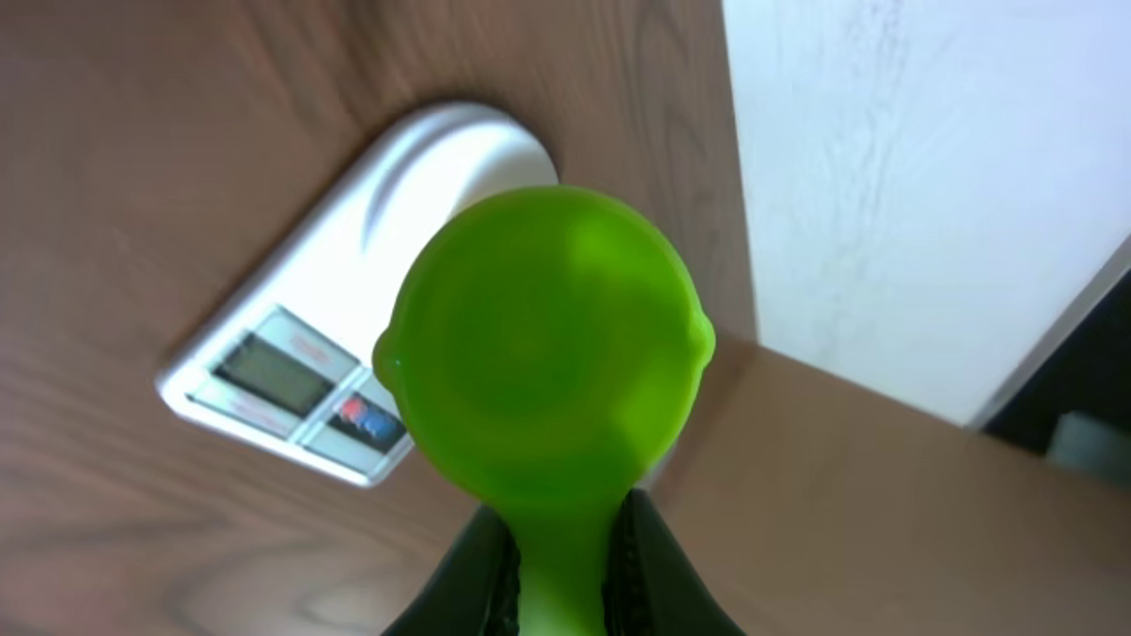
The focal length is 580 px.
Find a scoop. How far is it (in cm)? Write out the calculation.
Location: (543, 350)
Edge pixels: (379, 342), (664, 453)
Apparent size = √((664 − 379)² + (453 − 342)²) = 306 px
Real size ≈ 4.4 cm
Distance from the camera = focal length × real size / apparent size = 580 × 4.4 / 306 = 8.3 cm
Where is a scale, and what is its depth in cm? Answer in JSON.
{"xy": [269, 378], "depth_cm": 27.0}
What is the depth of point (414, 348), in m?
0.080
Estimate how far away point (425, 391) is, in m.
0.079
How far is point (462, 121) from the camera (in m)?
0.287
